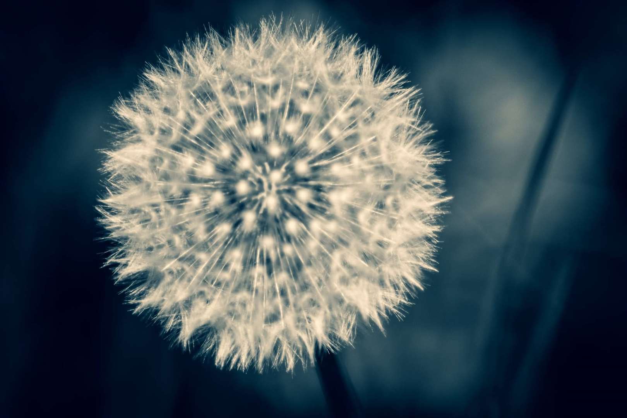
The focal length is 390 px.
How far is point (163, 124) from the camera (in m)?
0.051
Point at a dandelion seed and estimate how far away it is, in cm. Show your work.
Position in the image: (271, 194)
Opposite edges: (181, 342), (362, 49)
Span in pixels = √((362 - 181)² + (342 - 49)²) = 344 px
Real span ≈ 4.4 cm
Distance = focal length × real span / span in pixels = 390 × 4.4 / 344 = 5.0 cm
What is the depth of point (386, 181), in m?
0.049
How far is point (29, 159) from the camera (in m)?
0.067
